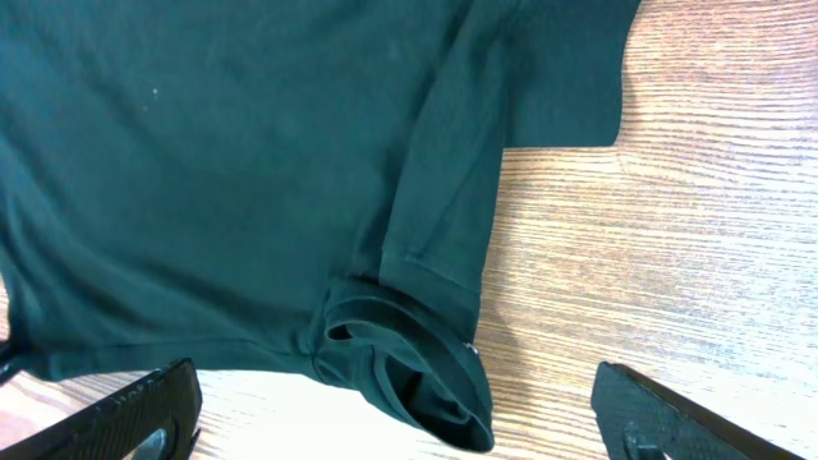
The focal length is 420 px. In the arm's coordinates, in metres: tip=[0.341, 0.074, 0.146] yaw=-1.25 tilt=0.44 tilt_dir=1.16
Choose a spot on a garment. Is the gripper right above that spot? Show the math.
Garment: at (253, 142)
Going straight down, the gripper lands at: (494, 254)
Gap right in the image ≈ -0.170 m
Gap up in the image ≈ 0.067 m
Image right, in the arm's axes = (cos(yaw), sin(yaw)) = (cos(-1.25), sin(-1.25)) = (0.315, -0.949)
Image up, in the arm's axes = (-sin(yaw), cos(yaw)) = (0.949, 0.315)
Move = gap right × image right + gap up × image up = -0.170 × (0.315, -0.949) + 0.067 × (0.949, 0.315) = (0.010, 0.182) m
Target = tip + move = (0.341, 0.074) + (0.010, 0.182) = (0.351, 0.256) m
Distance to move = √(0.010² + 0.182²) = 0.182 m
Lined up (within 0.02 m)? 0.182 ≥ 0.02, so no
